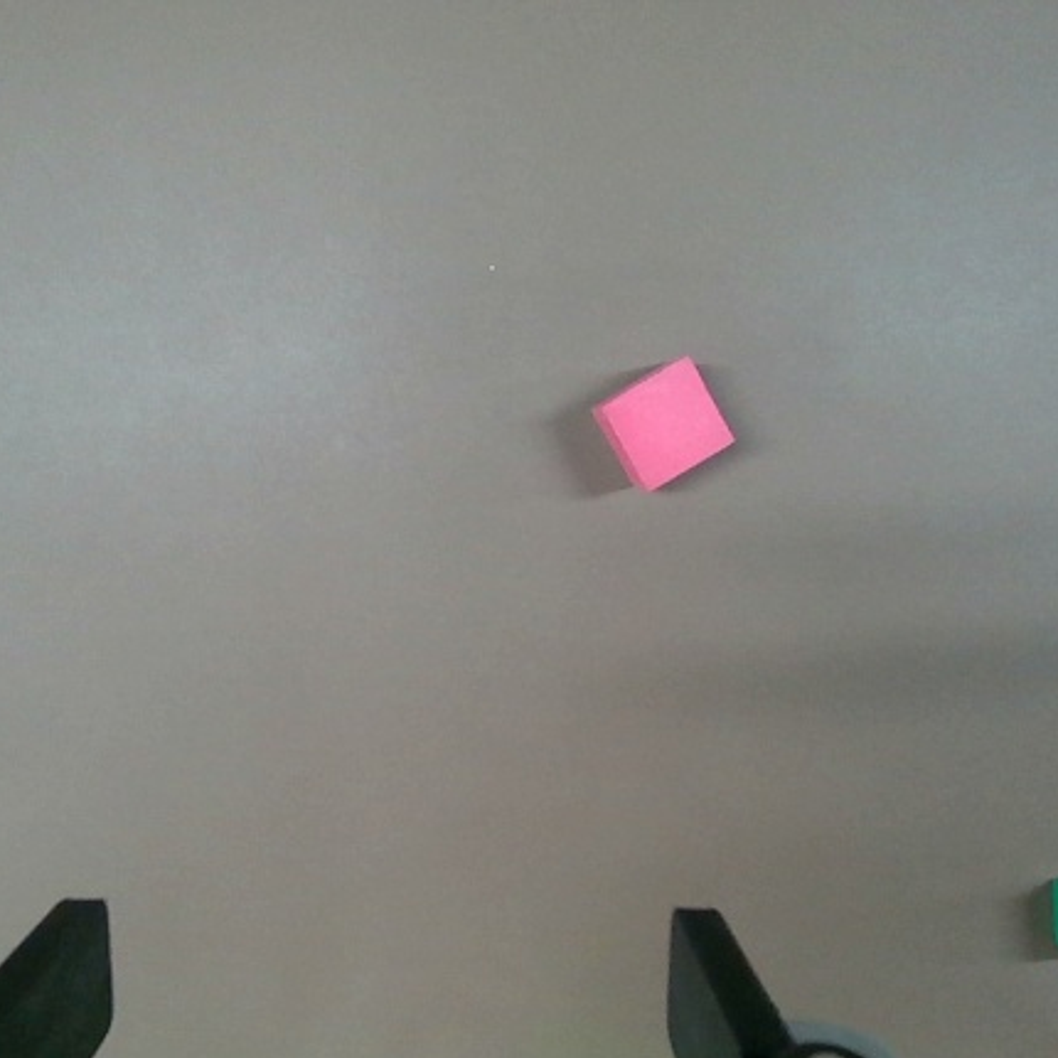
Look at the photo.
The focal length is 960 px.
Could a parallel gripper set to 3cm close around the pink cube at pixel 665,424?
no
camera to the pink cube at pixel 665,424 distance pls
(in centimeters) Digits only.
56.8
